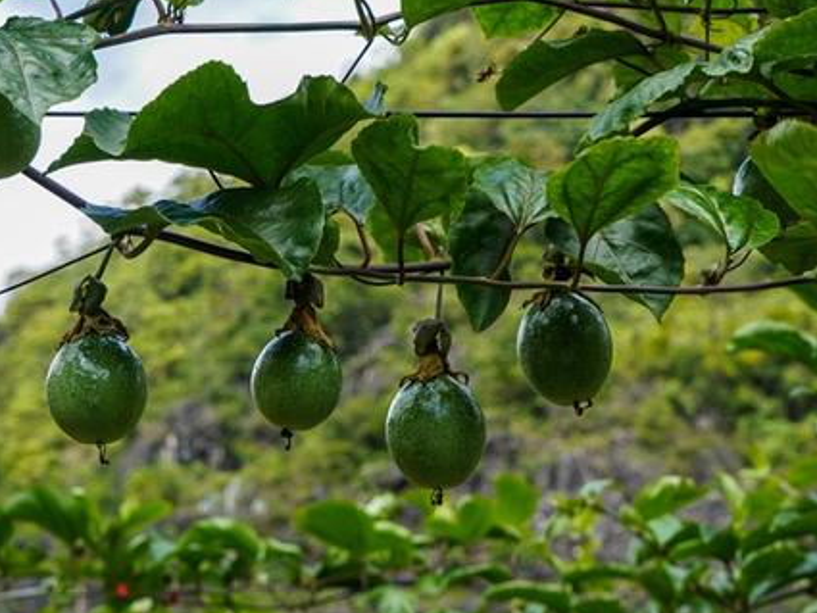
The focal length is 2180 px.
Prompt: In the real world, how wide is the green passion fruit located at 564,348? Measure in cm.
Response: It measures about 5.0 cm.

